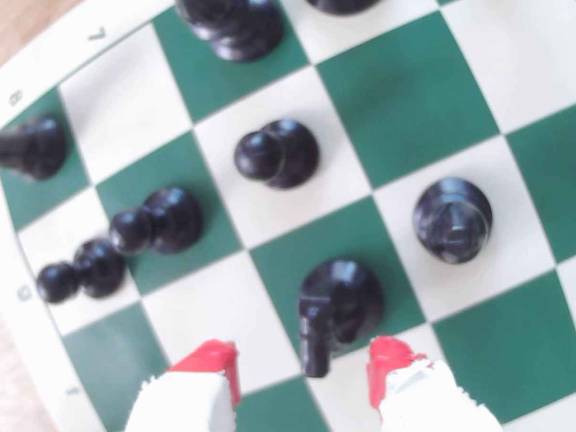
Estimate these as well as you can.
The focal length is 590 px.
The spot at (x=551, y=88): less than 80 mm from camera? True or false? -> false
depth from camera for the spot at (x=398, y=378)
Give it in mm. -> 100 mm
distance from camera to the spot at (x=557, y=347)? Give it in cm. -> 14.1 cm
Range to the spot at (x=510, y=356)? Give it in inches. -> 5.7 in
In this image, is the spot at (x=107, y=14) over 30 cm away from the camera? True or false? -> false
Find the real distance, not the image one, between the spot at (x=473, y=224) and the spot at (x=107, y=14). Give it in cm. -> 12.6 cm
